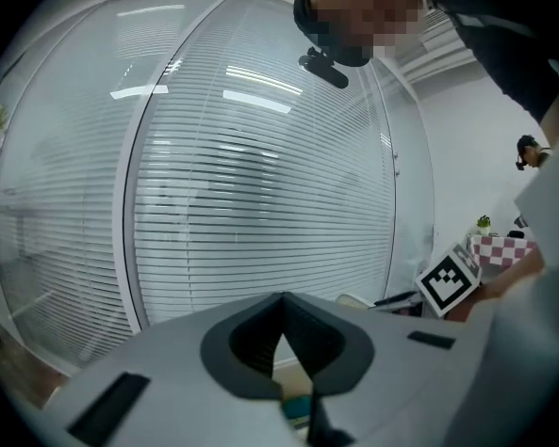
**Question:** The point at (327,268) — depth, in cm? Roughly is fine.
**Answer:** 47

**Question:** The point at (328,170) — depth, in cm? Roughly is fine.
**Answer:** 43

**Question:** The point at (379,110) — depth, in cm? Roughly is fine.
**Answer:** 53

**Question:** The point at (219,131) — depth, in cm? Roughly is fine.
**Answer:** 30

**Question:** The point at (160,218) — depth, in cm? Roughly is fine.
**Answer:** 28

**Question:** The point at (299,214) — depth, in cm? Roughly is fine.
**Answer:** 41

